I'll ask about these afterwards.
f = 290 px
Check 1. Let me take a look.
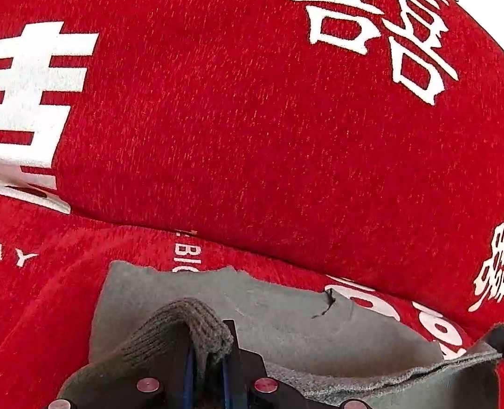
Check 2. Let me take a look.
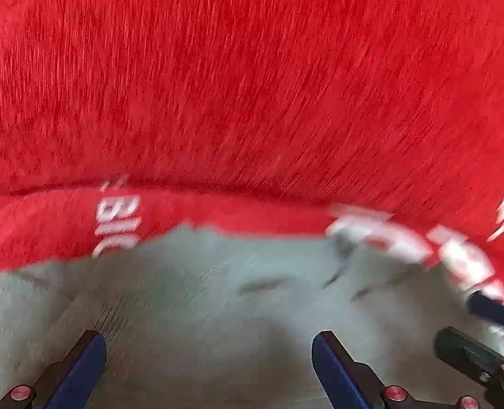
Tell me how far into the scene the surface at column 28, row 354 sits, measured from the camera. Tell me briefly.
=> 9.7 cm, roughly.
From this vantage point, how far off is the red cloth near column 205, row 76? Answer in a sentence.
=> I'd estimate 16.3 cm.
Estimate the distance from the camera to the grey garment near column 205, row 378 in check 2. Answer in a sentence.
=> That's 12.3 cm.
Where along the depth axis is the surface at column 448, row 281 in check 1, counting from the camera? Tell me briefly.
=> Estimated at 38.4 cm.
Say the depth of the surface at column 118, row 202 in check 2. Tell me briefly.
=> Estimated at 21.9 cm.
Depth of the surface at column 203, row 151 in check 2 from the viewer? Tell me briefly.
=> Somewhere near 20.0 cm.
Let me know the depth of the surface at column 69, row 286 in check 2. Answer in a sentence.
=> The surface at column 69, row 286 in check 2 sits about 13.4 cm away.
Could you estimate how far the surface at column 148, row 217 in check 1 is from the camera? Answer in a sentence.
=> The camera is 35.0 cm from the surface at column 148, row 217 in check 1.
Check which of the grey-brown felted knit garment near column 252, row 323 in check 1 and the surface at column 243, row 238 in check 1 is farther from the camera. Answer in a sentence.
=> It's the surface at column 243, row 238 in check 1.
